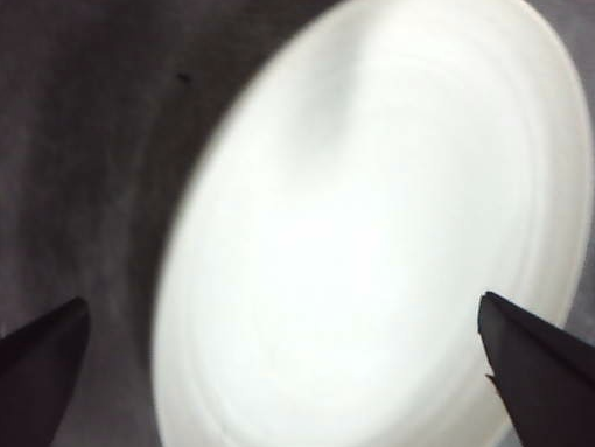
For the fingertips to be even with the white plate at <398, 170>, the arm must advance 8.9 centimeters.
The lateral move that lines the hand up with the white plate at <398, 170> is 4.2 centimeters to the right.
